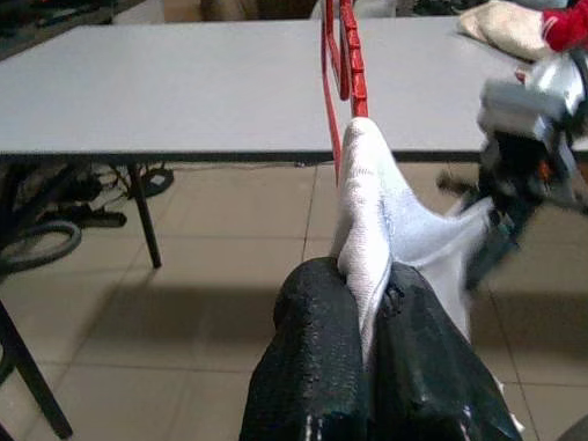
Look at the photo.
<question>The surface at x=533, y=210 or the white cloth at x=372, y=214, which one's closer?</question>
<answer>white cloth at x=372, y=214</answer>
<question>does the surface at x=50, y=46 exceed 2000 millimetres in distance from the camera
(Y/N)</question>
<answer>N.</answer>
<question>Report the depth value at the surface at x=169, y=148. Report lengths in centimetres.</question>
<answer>56.2</answer>
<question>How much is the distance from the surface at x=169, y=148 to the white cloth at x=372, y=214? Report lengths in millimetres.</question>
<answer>508</answer>
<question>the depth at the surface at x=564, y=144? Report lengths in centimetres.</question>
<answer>32.5</answer>
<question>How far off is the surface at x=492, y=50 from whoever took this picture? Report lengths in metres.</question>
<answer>0.820</answer>
